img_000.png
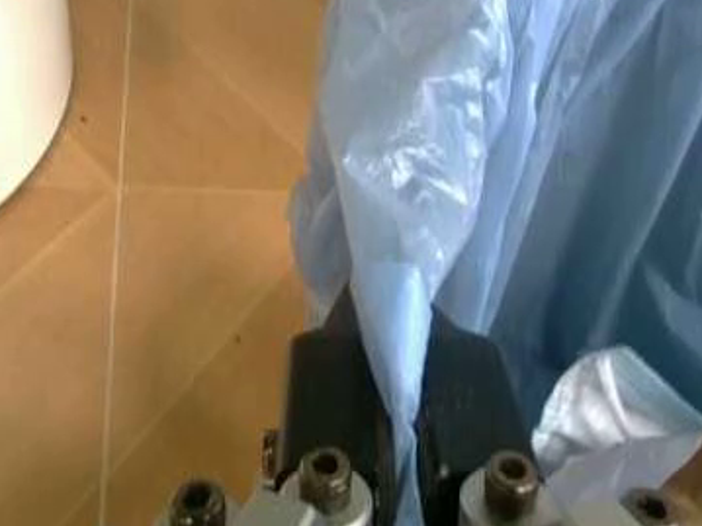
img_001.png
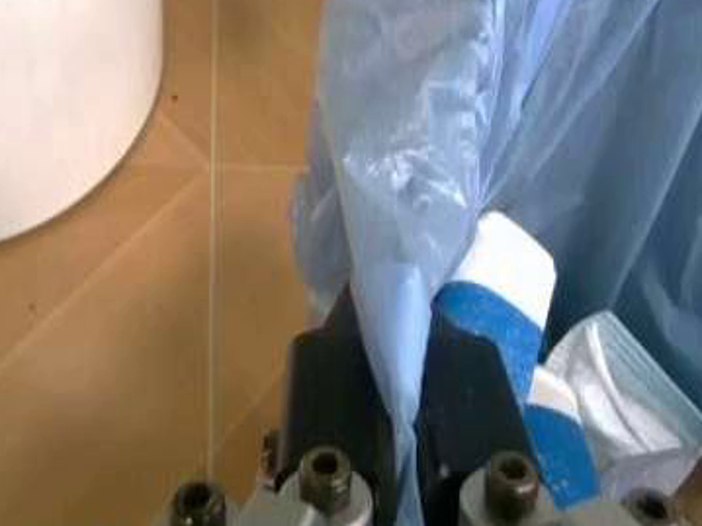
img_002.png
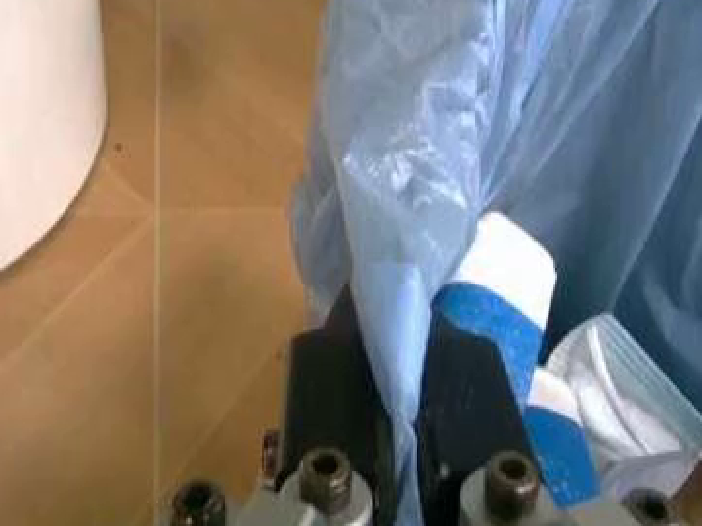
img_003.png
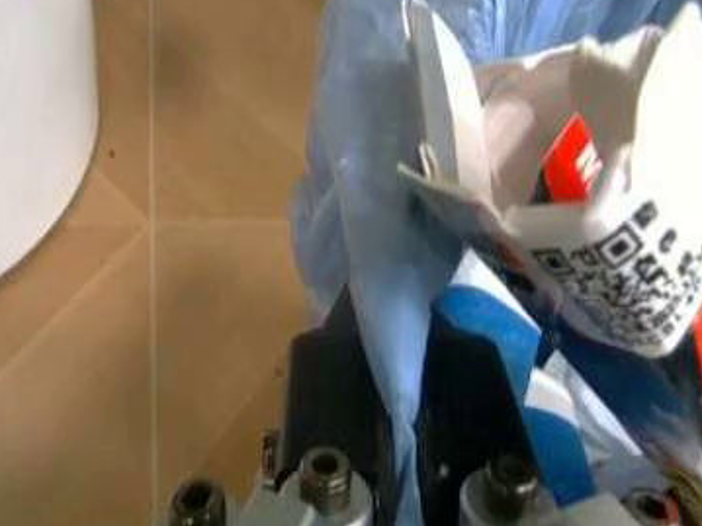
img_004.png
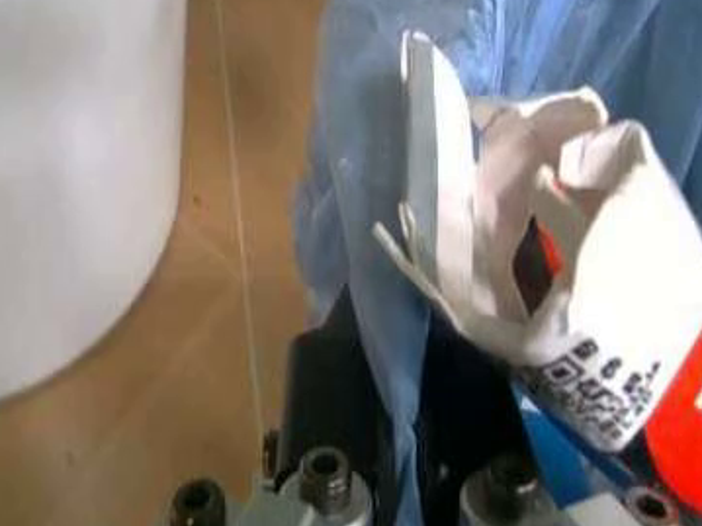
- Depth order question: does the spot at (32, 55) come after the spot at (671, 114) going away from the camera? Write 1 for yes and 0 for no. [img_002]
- 1
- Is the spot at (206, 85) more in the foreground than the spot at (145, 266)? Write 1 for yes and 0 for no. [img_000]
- 0
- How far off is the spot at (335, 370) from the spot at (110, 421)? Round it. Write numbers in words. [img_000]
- fifteen inches
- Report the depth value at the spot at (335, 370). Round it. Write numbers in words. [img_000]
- four inches
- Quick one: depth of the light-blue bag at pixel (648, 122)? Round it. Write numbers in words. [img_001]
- eight inches
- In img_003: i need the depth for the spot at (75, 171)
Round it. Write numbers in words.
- twenty inches
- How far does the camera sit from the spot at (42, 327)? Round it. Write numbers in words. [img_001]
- eighteen inches
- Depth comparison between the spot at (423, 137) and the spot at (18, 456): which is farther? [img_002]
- the spot at (18, 456)
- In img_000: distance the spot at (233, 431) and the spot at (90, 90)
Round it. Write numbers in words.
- eleven inches
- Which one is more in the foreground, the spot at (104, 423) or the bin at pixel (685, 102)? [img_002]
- the bin at pixel (685, 102)
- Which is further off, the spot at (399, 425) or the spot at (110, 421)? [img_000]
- the spot at (110, 421)
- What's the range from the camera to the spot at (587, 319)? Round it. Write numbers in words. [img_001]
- nine inches
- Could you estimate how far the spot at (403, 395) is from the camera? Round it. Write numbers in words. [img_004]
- four inches
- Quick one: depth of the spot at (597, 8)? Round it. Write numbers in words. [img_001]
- seven inches
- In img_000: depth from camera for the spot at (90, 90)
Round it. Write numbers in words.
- twenty-two inches
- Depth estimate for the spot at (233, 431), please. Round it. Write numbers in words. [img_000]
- eighteen inches
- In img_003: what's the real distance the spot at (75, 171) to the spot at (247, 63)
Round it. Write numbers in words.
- eight inches
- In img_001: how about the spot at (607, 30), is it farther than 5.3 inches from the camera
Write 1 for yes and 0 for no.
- 1
